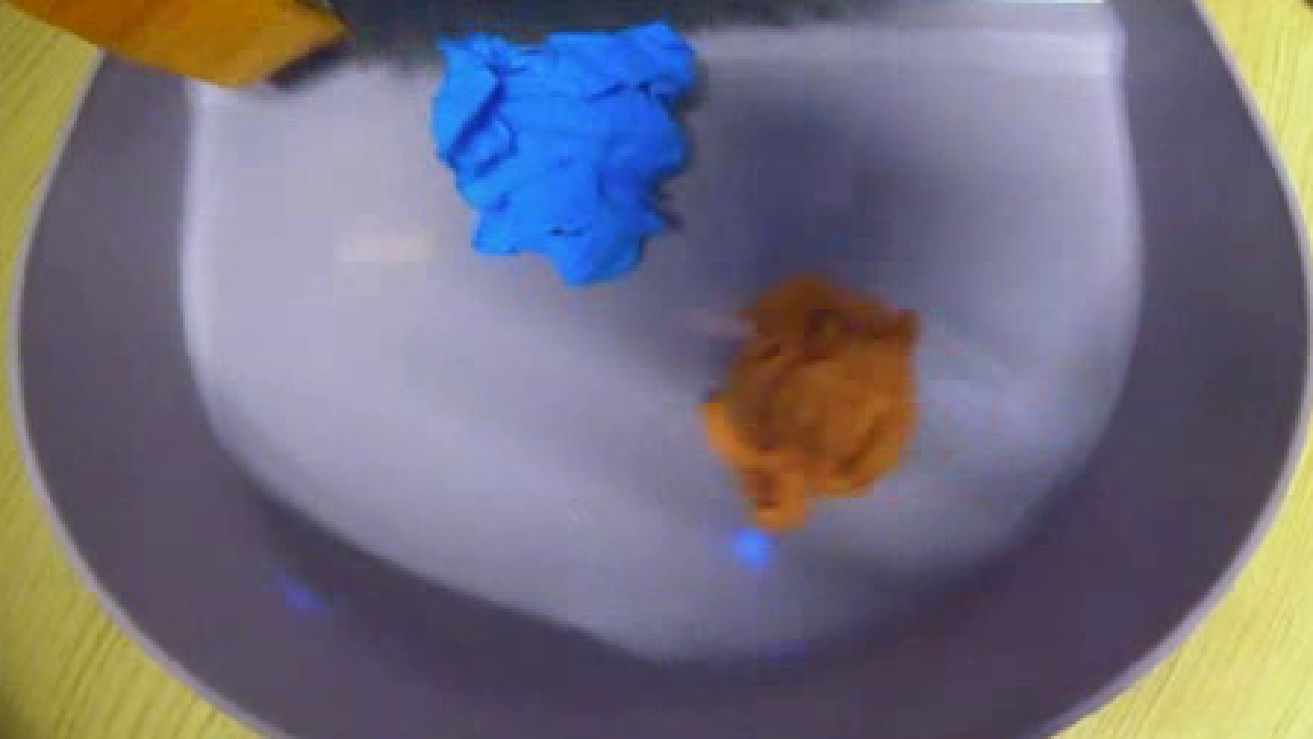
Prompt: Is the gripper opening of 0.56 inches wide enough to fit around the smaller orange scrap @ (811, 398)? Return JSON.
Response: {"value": false}

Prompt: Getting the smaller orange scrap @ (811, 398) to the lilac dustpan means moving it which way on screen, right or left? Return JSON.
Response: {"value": "left"}

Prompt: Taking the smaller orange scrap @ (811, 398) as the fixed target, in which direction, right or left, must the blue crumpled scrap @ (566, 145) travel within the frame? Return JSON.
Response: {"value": "right"}

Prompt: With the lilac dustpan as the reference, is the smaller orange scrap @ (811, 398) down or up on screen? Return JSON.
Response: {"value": "up"}

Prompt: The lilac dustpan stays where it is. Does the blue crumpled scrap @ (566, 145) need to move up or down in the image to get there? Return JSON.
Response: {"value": "down"}

